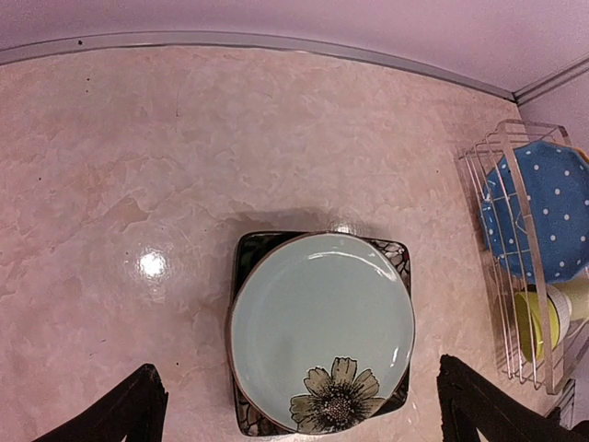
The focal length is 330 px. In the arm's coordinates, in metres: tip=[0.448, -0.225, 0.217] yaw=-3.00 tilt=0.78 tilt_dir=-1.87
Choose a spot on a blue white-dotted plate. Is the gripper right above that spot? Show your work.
Blue white-dotted plate: at (555, 172)
Going straight down, the gripper lands at: (211, 328)
Error right in the picture ≈ 0.405 m
Error up in the picture ≈ 0.161 m
Picture right, in the arm's axes = (cos(yaw), sin(yaw)) = (cos(-3.00), sin(-3.00)) = (-0.990, -0.141)
Picture up, in the arm's axes = (-sin(yaw), cos(yaw)) = (0.141, -0.990)
Move = error right × picture right + error up × picture up = 0.405 × (-0.990, -0.141) + 0.161 × (0.141, -0.990) = (-0.378, -0.216) m
Goal = tip + move = (0.448, -0.225) + (-0.378, -0.216) = (0.070, -0.441) m
Length of the move = √((-0.378)² + (-0.216)²) = 0.435 m
Lined up (within 0.02 m)? 0.435 ≥ 0.02, so no
